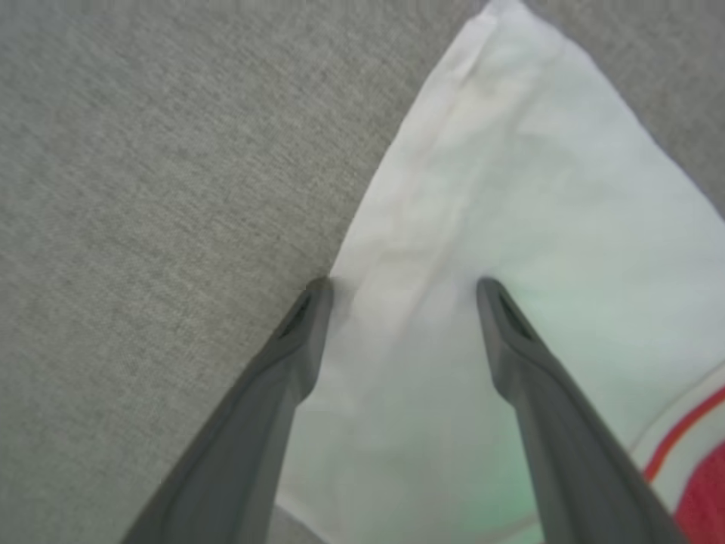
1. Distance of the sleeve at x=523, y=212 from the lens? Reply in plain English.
The distance from the camera to the sleeve at x=523, y=212 is 9.1 cm.
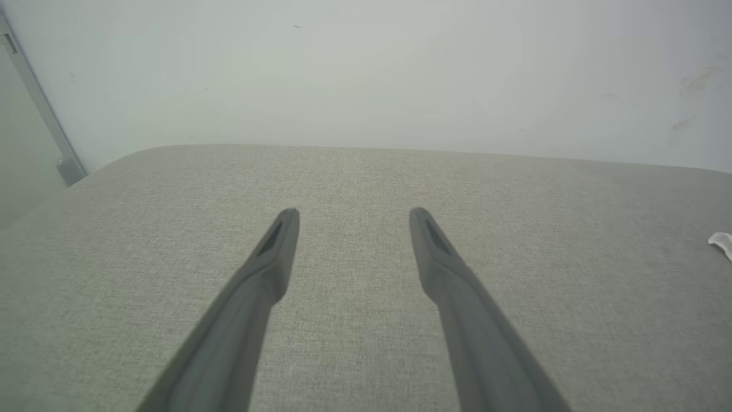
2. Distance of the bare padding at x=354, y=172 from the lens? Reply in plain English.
The distance from the camera to the bare padding at x=354, y=172 is 36.8 cm.
